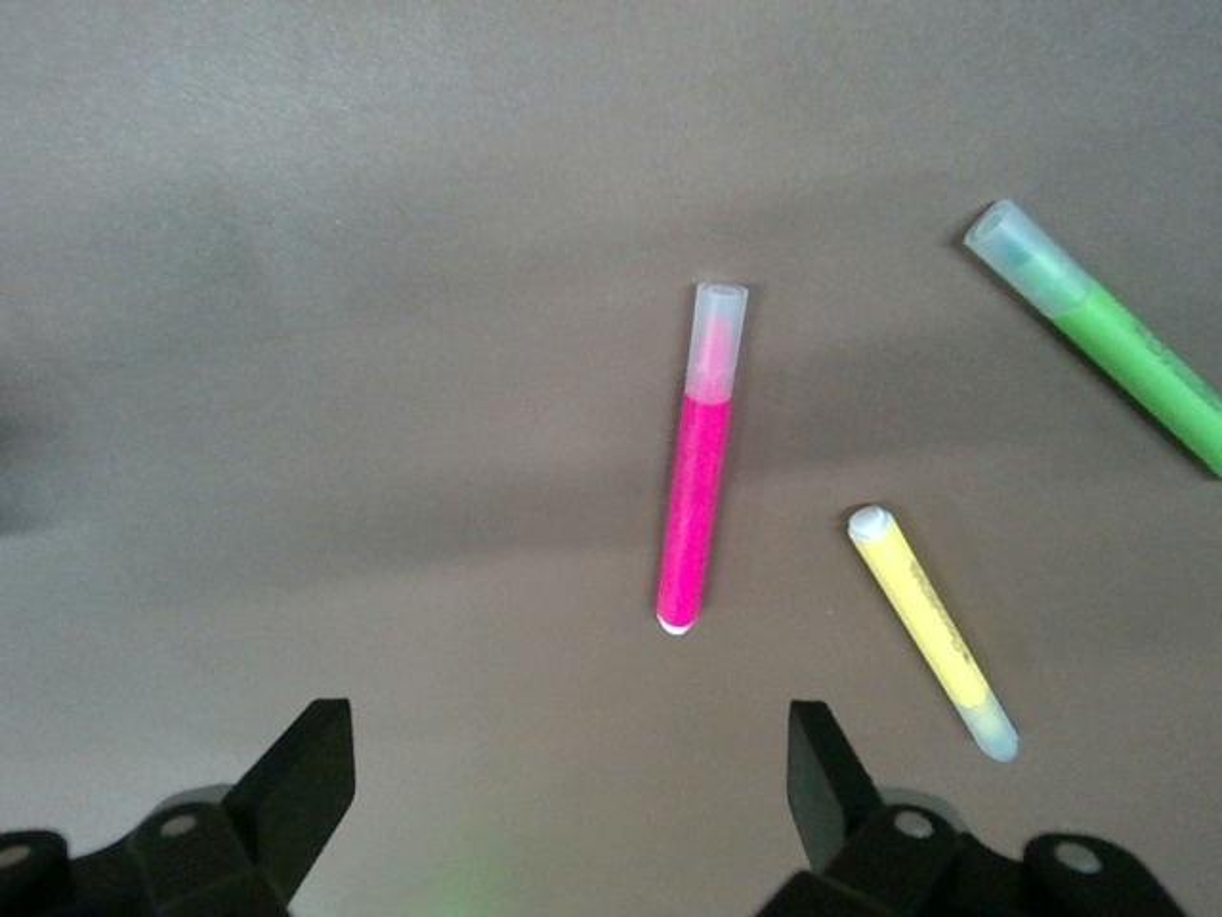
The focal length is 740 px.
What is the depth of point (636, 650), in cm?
30.5
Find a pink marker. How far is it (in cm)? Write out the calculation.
Pixel: (694, 461)
Opposite edges: (674, 455), (721, 462)
Span in the image = sqrt((721 - 674)**2 + (462 - 455)**2) = 48 px
Real span ~ 1.6 cm
Distance from the camera = focal length * real span / span in the image = 740 * 1.6 / 48 = 24.7 cm
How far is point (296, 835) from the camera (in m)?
0.12
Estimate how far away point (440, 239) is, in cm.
23.1
